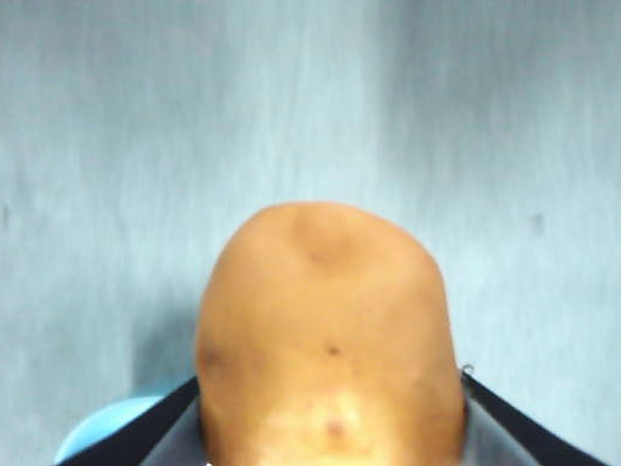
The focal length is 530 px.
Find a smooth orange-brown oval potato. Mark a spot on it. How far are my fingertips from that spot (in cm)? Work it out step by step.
Where the fingertips would meet: at (336, 384), depth ~ 13.4 cm
Smooth orange-brown oval potato: at (334, 401), depth ~ 8.9 cm
Forward = object depth - fingertip depth = 8.9 - 13.4 = -4.5 cm
Right of the fingertips ~ 0.0 cm
Down from the fingertips ~ -0.6 cm
Distance = sqrt(forward**2 + right**2 + down**2) = sqrt((-4.5)**2 + 0.0**2 + (-0.6)**2) = 4.5 cm
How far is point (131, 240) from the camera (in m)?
0.260
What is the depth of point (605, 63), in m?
0.216
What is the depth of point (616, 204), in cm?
23.5
